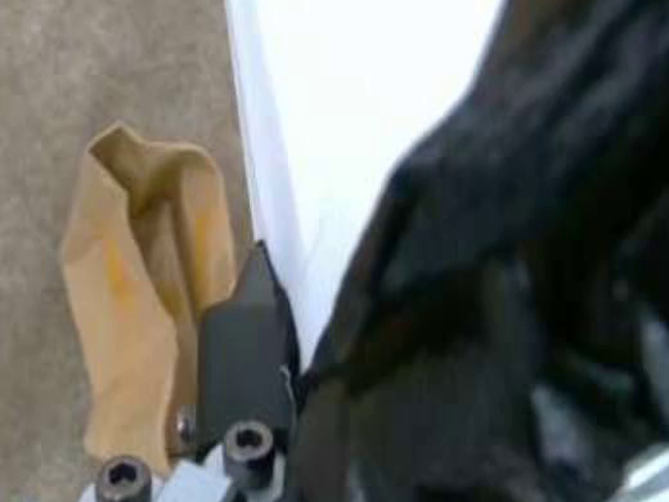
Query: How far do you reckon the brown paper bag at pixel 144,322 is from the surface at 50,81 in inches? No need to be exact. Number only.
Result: 7
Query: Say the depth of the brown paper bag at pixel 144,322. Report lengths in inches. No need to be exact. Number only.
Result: 15
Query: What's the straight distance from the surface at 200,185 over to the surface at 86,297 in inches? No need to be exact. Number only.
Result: 4
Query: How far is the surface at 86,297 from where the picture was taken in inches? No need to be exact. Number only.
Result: 16
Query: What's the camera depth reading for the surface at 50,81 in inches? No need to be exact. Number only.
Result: 18
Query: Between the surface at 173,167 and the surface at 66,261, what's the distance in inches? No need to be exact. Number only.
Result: 4
